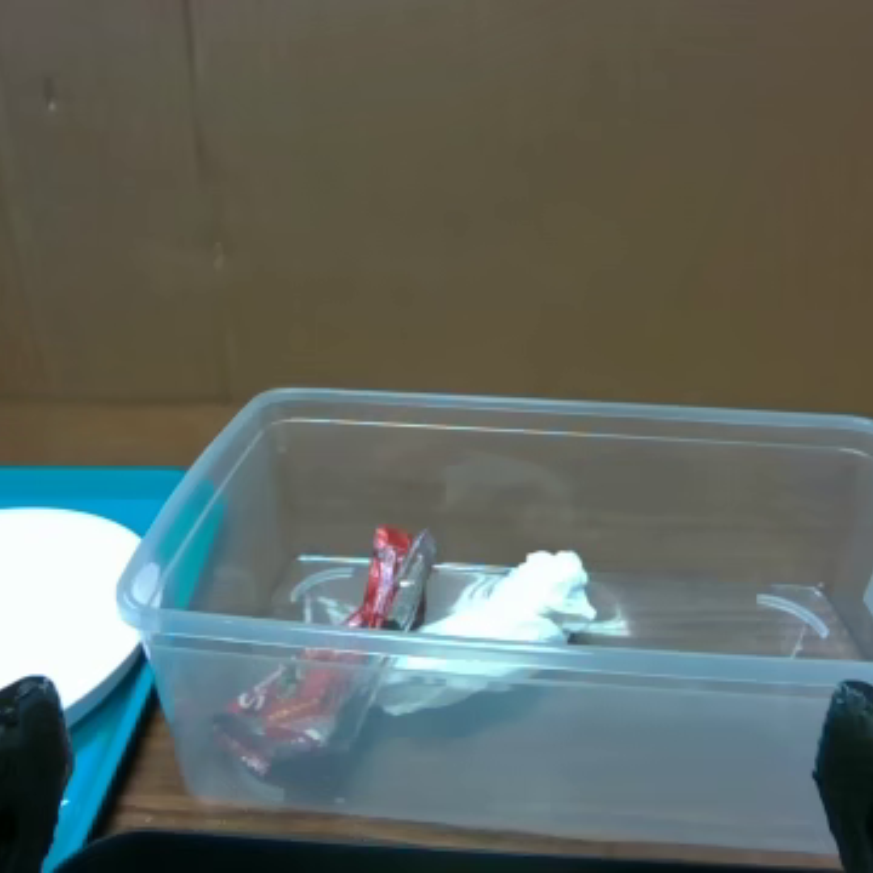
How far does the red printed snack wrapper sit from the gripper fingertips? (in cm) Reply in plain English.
The separation between the fingertips and the red printed snack wrapper measures 19.2 centimeters.

